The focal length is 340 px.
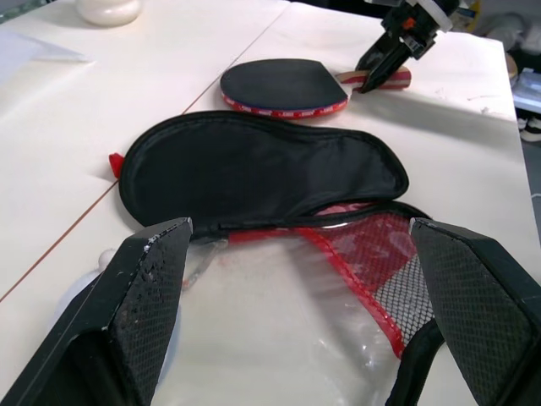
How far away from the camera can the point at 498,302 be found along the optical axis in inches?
2.46

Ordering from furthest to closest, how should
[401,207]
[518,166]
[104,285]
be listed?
[518,166], [401,207], [104,285]

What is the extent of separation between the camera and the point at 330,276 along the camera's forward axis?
25.7 cm

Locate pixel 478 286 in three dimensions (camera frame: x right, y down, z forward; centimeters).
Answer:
(4.4, 1.7, 6.8)

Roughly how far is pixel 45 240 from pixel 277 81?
311 mm

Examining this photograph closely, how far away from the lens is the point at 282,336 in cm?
22.6

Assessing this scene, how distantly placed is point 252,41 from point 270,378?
496 mm

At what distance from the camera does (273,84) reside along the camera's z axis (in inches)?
16.58

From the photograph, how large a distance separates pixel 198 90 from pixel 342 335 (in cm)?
33.9

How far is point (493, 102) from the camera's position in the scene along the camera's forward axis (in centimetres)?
44.9

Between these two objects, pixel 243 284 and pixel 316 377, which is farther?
pixel 243 284

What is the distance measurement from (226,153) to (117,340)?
288 mm

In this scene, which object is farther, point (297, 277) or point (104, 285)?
point (297, 277)

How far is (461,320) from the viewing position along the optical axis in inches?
2.96

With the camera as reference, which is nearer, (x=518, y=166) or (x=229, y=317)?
(x=229, y=317)

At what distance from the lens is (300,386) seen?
0.207 metres

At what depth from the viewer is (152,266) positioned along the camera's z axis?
0.236 feet

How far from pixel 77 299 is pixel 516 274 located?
8.4cm

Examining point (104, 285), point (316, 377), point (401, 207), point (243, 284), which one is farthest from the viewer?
point (401, 207)

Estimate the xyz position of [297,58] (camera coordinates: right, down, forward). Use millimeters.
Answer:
(42, -206, 469)

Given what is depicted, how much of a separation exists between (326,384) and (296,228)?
0.115m

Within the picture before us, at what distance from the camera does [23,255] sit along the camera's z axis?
25.5 centimetres

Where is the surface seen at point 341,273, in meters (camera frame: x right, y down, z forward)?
(0.054, 0.051, 0.246)
